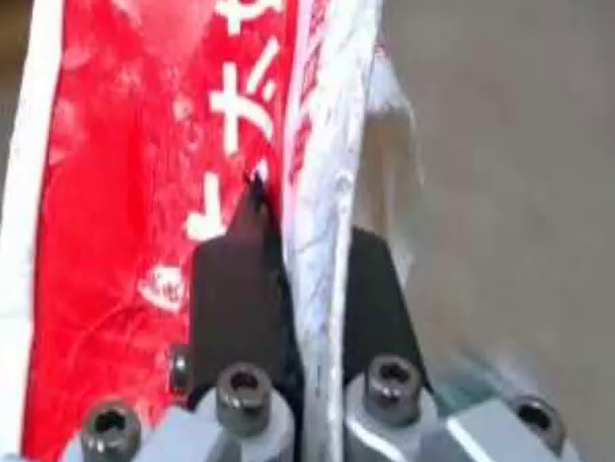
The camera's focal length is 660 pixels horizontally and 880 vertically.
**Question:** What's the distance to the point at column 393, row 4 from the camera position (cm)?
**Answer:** Maybe 96.8 cm.

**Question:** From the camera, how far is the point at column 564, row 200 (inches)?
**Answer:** Approximately 27.9 in.

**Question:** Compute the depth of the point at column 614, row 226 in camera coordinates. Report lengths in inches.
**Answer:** It's roughly 26.8 in from the lens.

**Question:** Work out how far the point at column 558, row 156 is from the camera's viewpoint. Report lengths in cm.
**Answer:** 74.4 cm or so.

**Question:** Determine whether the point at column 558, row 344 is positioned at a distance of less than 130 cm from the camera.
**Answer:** yes

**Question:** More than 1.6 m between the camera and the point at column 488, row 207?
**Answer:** no

